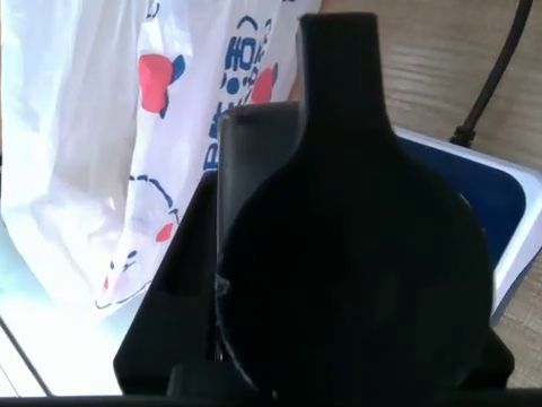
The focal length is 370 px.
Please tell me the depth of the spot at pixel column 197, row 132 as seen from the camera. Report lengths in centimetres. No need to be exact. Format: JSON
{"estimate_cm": 20}
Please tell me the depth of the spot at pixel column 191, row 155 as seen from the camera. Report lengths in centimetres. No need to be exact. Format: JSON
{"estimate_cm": 20}
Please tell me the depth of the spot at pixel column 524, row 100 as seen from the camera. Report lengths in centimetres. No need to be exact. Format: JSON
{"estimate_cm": 18}
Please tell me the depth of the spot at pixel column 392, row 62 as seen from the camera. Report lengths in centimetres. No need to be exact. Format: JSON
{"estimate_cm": 22}
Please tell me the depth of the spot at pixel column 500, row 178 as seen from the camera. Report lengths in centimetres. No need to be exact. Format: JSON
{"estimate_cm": 13}
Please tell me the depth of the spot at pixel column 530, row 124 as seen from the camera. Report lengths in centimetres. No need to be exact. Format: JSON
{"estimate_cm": 18}
